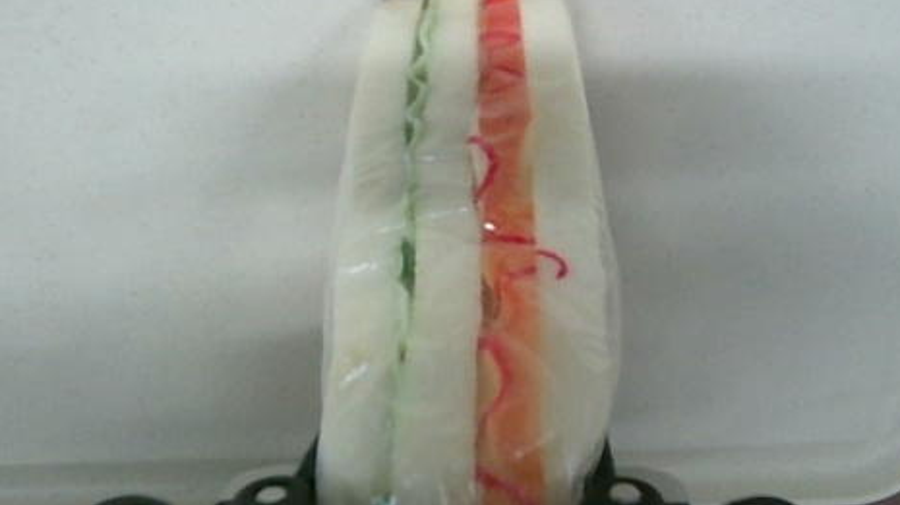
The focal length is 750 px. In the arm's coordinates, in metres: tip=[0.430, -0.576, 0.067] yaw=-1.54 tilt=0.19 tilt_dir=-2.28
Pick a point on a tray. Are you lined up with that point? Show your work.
Tray: pixel (138, 103)
Going straight down, the gripper lands at: (457, 308)
Offset right in the picture ≈ -0.079 m
Offset up in the picture ≈ 0.063 m
Picture right, in the arm's axes = (cos(yaw), sin(yaw)) = (cos(-1.54), sin(-1.54)) = (0.031, -1.000)
Picture up, in the arm's axes = (-sin(yaw), cos(yaw)) = (1.000, 0.031)
Move = offset right × picture right + offset up × picture up = -0.079 × (0.031, -1.000) + 0.063 × (1.000, 0.031) = (0.061, 0.081) m
Goal = tip + move = (0.430, -0.576) + (0.061, 0.081) = (0.491, -0.495) m
Length of the move = √(0.061² + 0.081²) = 0.101 m
Lined up (within 0.02 m)? 0.101 ≥ 0.02, so no
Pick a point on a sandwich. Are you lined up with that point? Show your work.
Sandwich: pixel (469, 297)
Going straight down, the gripper lands at: (457, 308)
Offset right in the picture ≈ -0.002 m
Offset up in the picture ≈ 0.046 m
Picture right, in the arm's axes = (cos(yaw), sin(yaw)) = (cos(-1.54), sin(-1.54)) = (0.031, -1.000)
Picture up, in the arm's axes = (-sin(yaw), cos(yaw)) = (1.000, 0.031)
Move = offset right × picture right + offset up × picture up = -0.002 × (0.031, -1.000) + 0.046 × (1.000, 0.031) = (0.046, 0.003) m
Goal = tip + move = (0.430, -0.576) + (0.046, 0.003) = (0.476, -0.573) m
Length of the move = √(0.046² + 0.003²) = 0.046 m
Lined up (within 0.02 m)? 0.046 ≥ 0.02, so no
